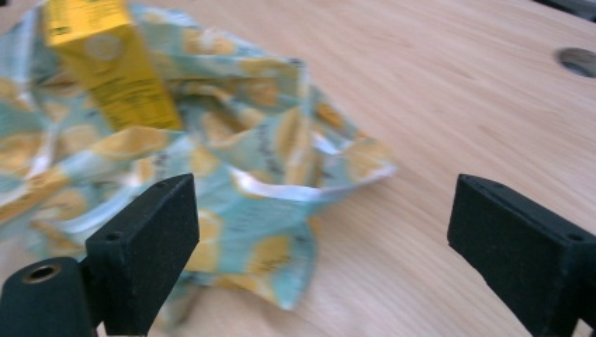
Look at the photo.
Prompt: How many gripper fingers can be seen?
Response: Two.

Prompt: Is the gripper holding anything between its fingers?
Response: No, it's open and empty.

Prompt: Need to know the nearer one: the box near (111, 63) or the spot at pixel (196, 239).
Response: the spot at pixel (196, 239)

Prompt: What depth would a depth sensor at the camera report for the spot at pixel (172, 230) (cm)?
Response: ~8.1 centimeters

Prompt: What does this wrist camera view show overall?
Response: A crumpled, patterned cloth in light blue and yellow lies on a pale wooden surface, with a yellow box on it at the upper left. Two black gripper fingers reach in from the lower left and right edges. The scene beyond the gripper looks slightly blurry.

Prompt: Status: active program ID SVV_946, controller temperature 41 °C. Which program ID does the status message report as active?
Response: The active program ID is SVV_946.

